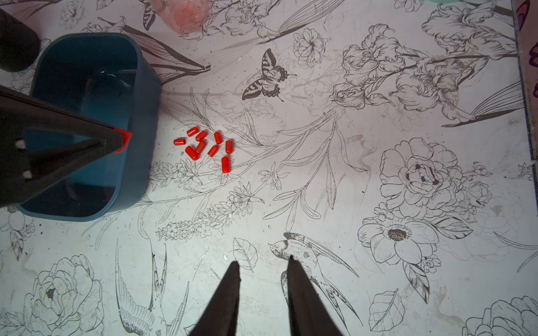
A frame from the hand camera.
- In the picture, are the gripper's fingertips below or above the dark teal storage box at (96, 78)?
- below
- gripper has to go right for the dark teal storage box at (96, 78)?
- no
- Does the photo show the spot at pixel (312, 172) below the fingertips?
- no
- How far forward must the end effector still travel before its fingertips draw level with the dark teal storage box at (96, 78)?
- 300 millimeters
